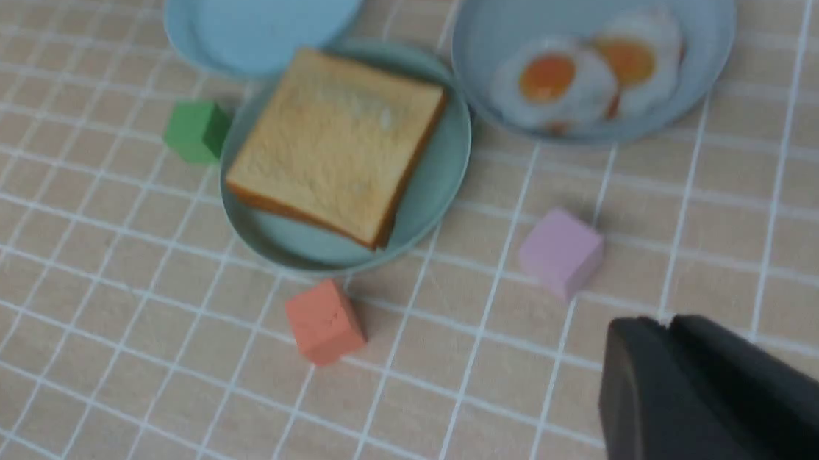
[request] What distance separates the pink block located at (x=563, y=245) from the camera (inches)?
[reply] That's 15.0 in.
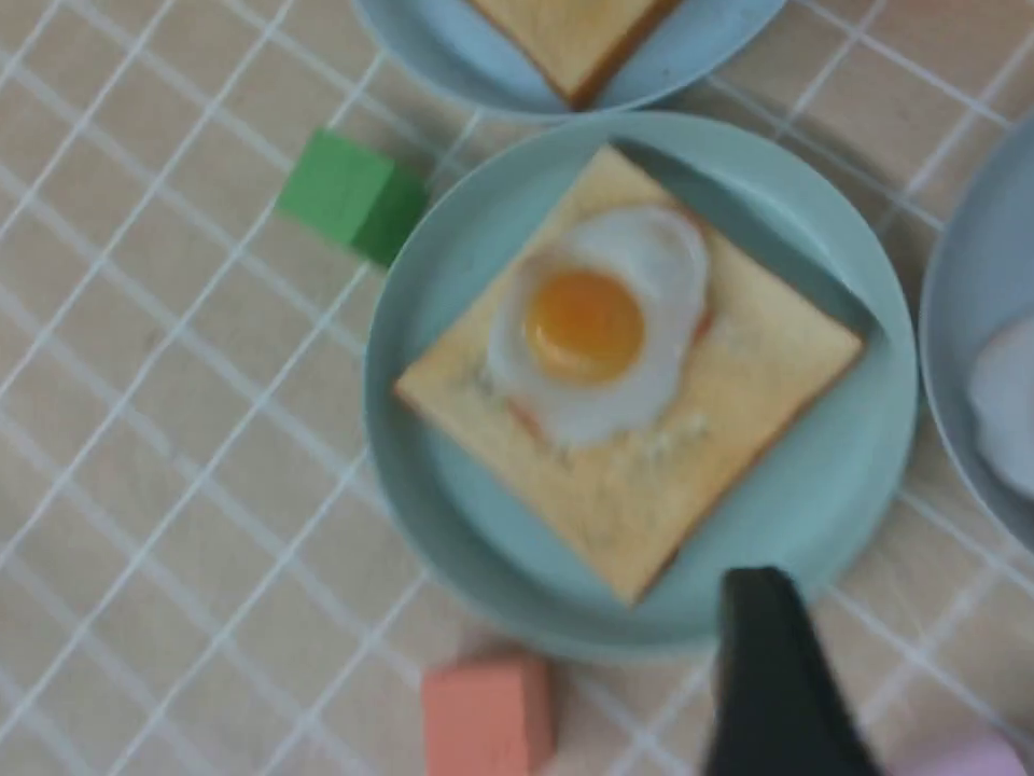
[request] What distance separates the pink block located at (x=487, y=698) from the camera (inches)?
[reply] That's 12.2 in.
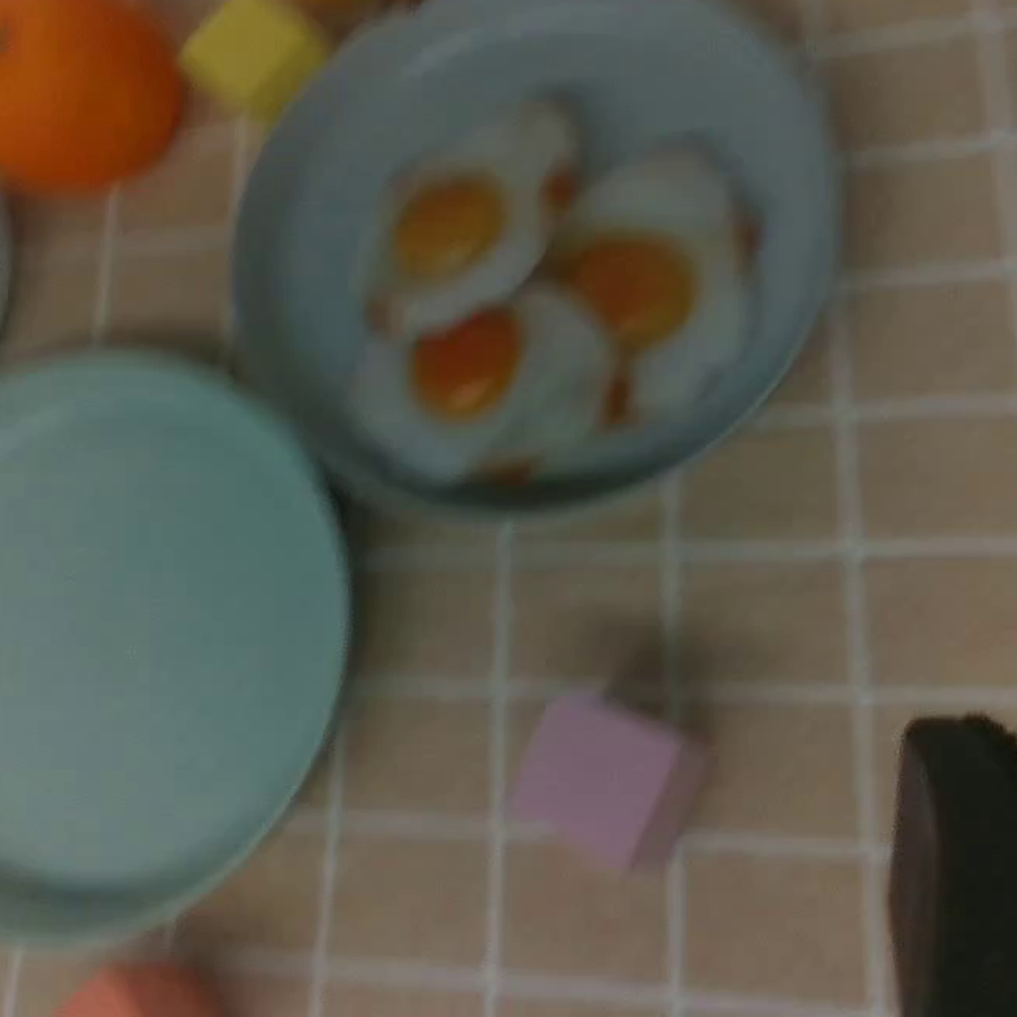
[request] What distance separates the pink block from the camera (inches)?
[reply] That's 13.2 in.
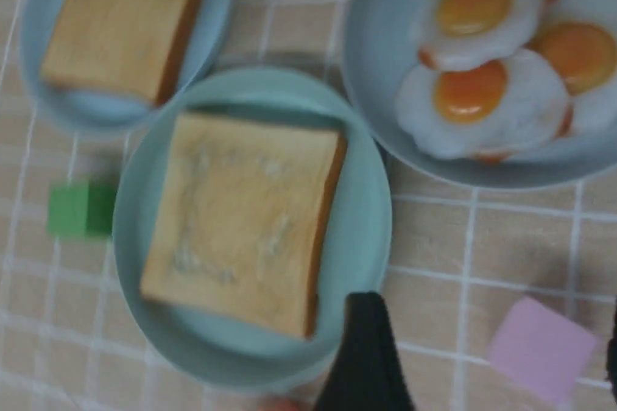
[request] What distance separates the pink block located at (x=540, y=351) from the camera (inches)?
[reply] That's 9.5 in.
